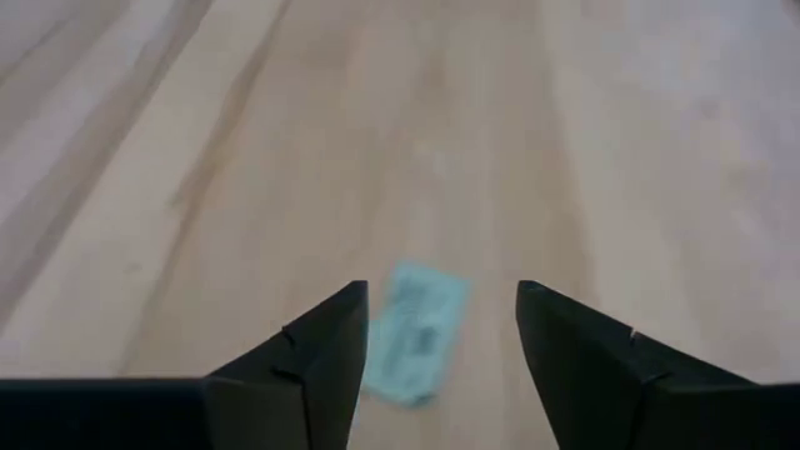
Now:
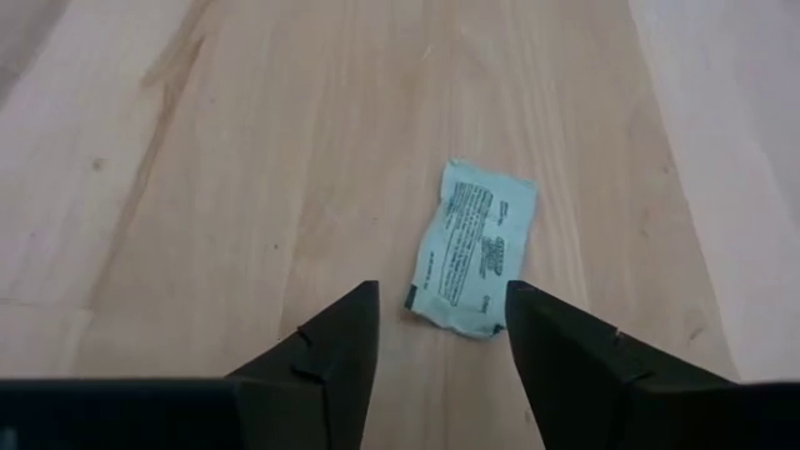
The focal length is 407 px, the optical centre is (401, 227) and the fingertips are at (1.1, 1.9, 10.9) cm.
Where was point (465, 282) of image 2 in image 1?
[401, 362]
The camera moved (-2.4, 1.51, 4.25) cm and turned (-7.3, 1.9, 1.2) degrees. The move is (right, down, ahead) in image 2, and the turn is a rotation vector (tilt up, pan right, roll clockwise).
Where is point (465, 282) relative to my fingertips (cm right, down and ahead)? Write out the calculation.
In image 1: (401, 362)
Lens distortion: small
Corrected for the turn = (401, 362) rotated by (7.3, -1.9, -1.2) degrees = (390, 307)
Shift in x = 390 - 465 = -75 px
Pixels from centre = 390 - 401 = -11 px
Depth = (focal length × move right - pixels from centre × move ahead) / shift = (407 × (-2.4) - (-11) × 4.25) / (-75) = (-976.8 - (-46.75)) / (-75) = -930.05 / (-75) = 12.4 cm
Right of the camera = (x - centre x) × depth / focal length = (465 - 401) × 12.4 / 407 = 1.9 cm
Down from the camera = (y - centre y) × depth / focal length = (282 - 227) × 12.4 / 407 = 1.7 cm
Offset = (right, down, depth) - fingertips = (1.9, 1.7, 12.4) - (1.1, 1.9, 10.9) = (0.8, -0.2, 1.5) cm
If I closed now, would that point be between the fingertips? maybe
